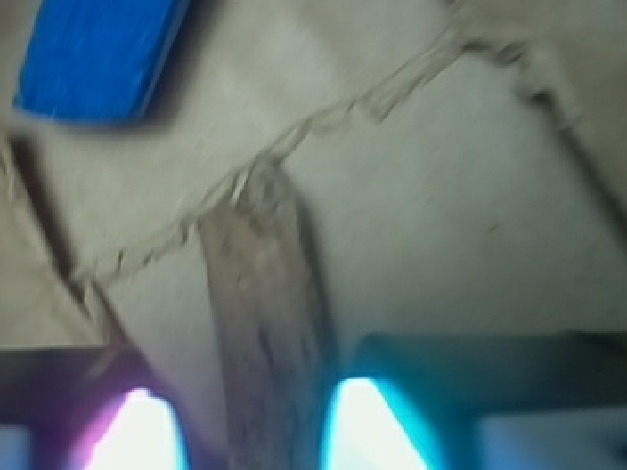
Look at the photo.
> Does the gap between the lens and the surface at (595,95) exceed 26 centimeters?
no
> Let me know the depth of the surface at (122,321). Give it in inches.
5 inches, roughly.
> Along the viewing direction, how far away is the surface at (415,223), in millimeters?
It's roughly 130 millimeters from the lens.
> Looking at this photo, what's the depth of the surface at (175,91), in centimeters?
13 centimeters or so.
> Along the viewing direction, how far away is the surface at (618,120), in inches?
The camera is 5 inches from the surface at (618,120).
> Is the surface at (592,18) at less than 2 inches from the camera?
no
